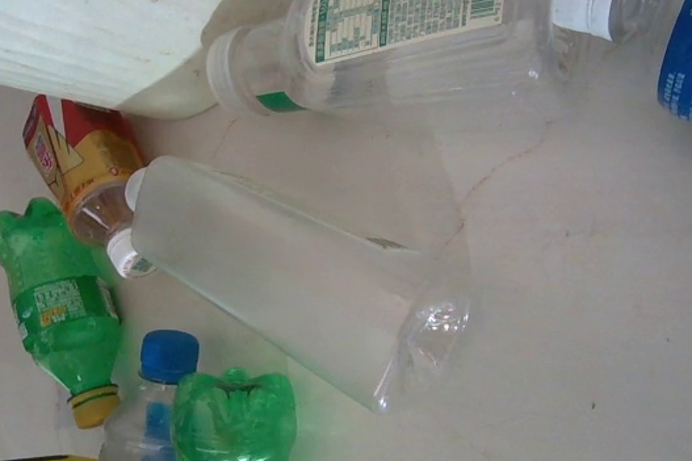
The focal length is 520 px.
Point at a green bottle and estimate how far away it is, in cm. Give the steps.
Position in the image: (63, 306)
Opposite edges: (28, 205), (101, 421)
Apparent size = sqrt((101 - 28)^2 + (421 - 205)^2) = 228 px
Physical size ≈ 15.8 cm
Depth = focal length * physical size / apparent size = 520 * 15.8 / 228 = 36.0 cm
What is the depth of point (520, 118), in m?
0.20
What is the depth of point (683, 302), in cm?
17.4
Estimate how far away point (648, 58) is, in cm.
17.8
